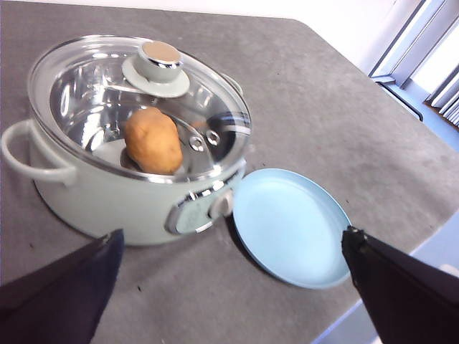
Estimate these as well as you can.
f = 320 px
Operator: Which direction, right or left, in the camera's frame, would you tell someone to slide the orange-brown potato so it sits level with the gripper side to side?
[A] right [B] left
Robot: [A]
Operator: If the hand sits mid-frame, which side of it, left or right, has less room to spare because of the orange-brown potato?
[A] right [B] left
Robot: [B]
